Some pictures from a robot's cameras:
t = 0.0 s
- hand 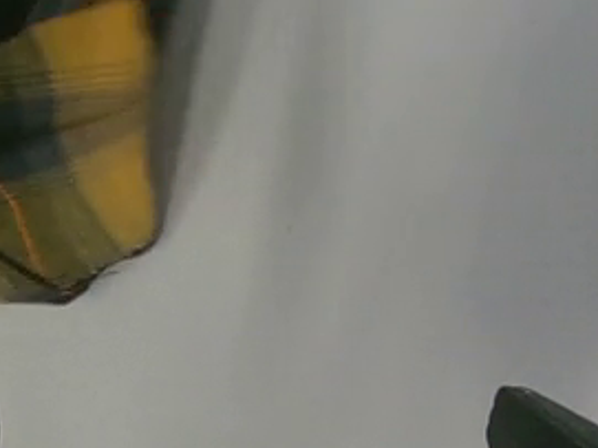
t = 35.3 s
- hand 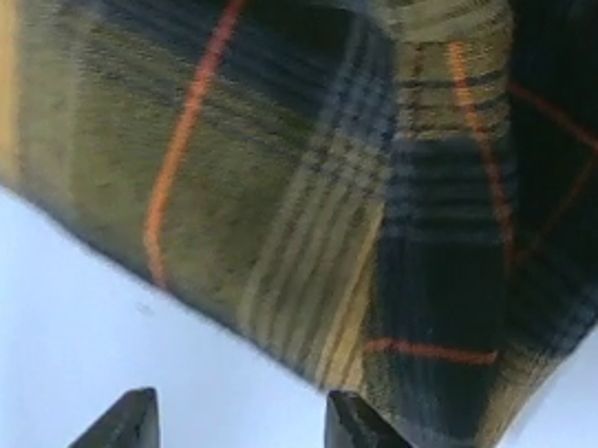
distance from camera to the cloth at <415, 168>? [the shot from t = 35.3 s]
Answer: The camera is 0.174m from the cloth at <415, 168>.
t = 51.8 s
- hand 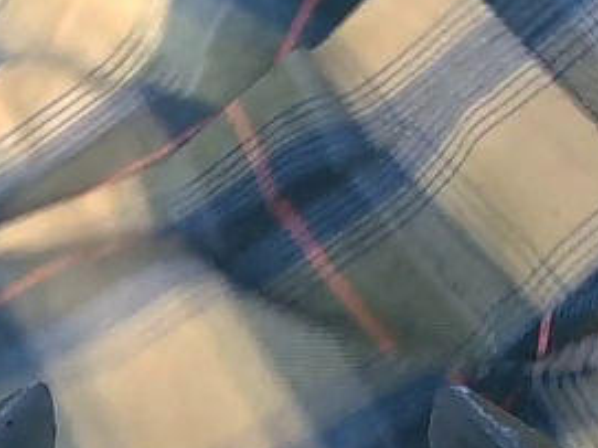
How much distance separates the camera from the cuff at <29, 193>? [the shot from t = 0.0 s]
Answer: Roughly 0.297m from the viewpoint.
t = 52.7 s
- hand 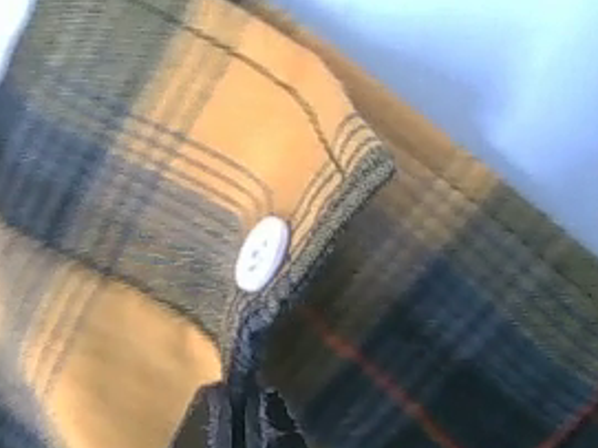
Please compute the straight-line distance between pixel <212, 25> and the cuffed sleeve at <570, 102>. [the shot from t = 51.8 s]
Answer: Approximately 0.106m.
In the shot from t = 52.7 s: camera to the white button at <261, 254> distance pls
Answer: Roughly 0.141m from the viewpoint.
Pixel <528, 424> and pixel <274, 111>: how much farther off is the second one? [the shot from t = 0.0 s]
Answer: 0.213m.
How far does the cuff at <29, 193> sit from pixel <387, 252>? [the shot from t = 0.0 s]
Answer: Close to 0.133m.
